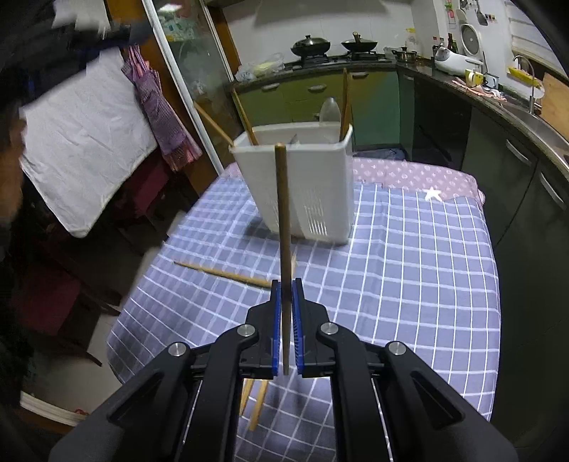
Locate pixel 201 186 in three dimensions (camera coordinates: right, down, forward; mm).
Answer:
(-578, -343, 1468)

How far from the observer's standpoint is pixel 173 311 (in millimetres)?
302

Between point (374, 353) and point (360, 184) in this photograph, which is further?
point (360, 184)

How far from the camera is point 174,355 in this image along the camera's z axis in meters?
0.06

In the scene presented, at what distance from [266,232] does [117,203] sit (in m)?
1.32

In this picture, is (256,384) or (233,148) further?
(233,148)

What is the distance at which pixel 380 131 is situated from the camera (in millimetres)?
1511

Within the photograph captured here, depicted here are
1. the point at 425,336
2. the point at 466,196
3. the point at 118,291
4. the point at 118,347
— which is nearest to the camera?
the point at 425,336

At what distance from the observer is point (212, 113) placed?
1212 mm

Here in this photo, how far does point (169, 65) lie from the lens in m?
0.75

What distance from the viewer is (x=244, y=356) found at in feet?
0.23

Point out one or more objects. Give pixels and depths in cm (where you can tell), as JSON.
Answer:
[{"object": "pink patterned cloth", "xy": [409, 176], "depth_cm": 36.7}, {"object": "white utensil holder", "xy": [306, 185], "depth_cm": 24.5}, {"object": "blue checked tablecloth", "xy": [409, 267], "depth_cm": 25.5}, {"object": "wooden chopstick", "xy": [283, 213]}, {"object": "white star", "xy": [433, 194], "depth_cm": 32.3}, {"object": "spoon", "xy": [329, 110], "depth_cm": 22.2}]

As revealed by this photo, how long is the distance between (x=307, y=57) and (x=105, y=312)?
2.60 m

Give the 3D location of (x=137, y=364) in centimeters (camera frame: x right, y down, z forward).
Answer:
(-23.1, 20.6, 24.6)

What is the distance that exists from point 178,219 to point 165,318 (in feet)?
5.38

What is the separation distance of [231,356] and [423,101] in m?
1.44

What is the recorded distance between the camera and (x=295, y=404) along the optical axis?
18.4 cm

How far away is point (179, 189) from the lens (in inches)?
59.58
